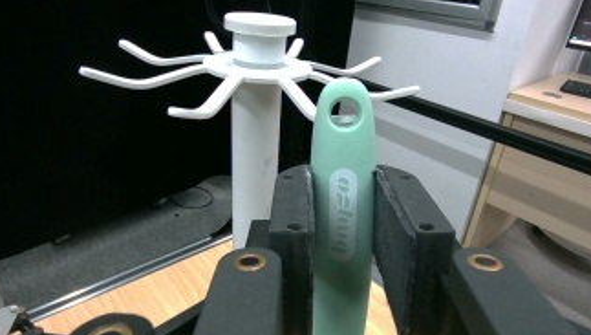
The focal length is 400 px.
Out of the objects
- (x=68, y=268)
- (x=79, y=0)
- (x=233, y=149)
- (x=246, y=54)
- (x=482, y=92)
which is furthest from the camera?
(x=68, y=268)

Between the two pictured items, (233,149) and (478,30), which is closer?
(233,149)

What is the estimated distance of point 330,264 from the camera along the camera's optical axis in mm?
113

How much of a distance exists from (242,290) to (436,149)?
155.0 cm

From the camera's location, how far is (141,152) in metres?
1.537

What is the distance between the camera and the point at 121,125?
1432mm

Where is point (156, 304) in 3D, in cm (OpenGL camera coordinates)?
(-20.0, -19.8, -57.5)

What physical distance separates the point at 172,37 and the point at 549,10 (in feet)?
4.095

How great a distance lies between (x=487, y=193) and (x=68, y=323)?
1.345 m

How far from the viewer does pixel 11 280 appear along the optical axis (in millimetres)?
1402

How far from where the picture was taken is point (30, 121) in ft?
4.018

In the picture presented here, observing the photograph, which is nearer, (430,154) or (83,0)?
(83,0)

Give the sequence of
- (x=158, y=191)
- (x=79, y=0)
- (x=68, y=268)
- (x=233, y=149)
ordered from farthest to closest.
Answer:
(x=158, y=191) > (x=68, y=268) > (x=79, y=0) > (x=233, y=149)

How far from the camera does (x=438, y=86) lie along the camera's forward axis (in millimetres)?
1432

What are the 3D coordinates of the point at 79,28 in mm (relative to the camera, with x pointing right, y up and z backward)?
(-645, 416, -1212)

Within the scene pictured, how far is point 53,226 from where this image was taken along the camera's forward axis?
1411 mm

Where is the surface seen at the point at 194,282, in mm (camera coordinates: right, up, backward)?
(-155, -179, -618)

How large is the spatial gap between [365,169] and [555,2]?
4.850ft

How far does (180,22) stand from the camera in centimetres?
142.2

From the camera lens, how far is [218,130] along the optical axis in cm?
174.4

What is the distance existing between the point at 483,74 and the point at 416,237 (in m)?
1.402

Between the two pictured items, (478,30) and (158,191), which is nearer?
(478,30)

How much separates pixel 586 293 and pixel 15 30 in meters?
2.096
